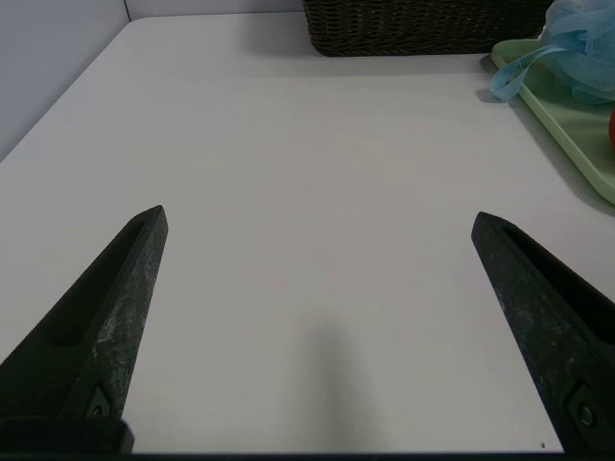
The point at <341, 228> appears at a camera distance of 25 cm.
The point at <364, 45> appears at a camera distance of 43 cm.
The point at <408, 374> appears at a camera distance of 19 cm.
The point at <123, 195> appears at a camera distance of 28 cm.
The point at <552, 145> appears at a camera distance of 32 cm.
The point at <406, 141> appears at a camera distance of 32 cm.
